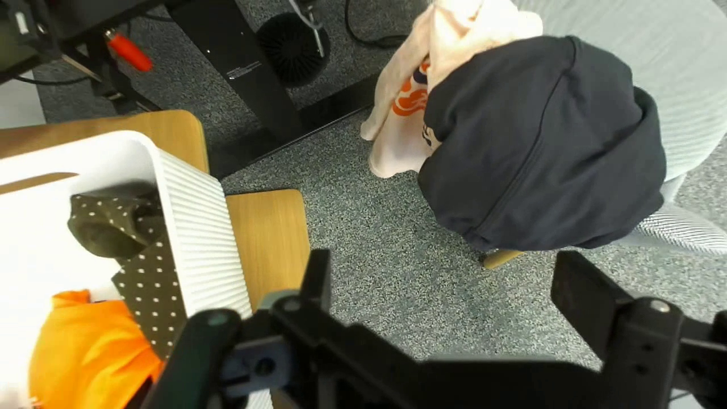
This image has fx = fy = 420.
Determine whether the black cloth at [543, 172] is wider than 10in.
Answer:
no
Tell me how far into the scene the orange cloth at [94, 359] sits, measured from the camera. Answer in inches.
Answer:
~15.2in
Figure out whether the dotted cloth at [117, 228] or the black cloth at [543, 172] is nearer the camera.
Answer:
the black cloth
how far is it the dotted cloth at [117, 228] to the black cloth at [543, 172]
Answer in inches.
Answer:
~14.8in
